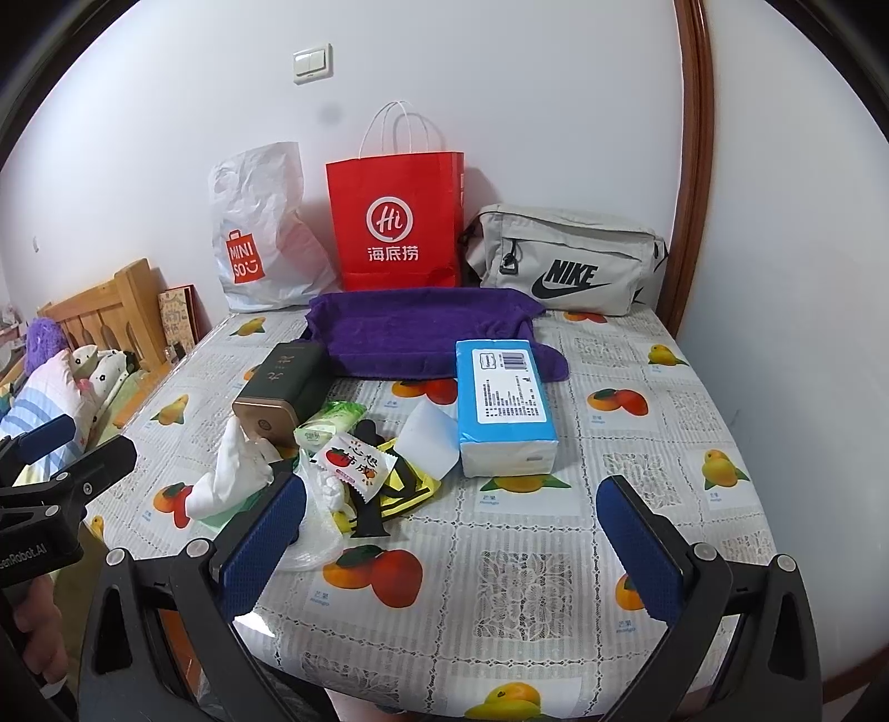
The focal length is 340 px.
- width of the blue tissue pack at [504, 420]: 9 cm
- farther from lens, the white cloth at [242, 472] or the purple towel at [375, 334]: The purple towel
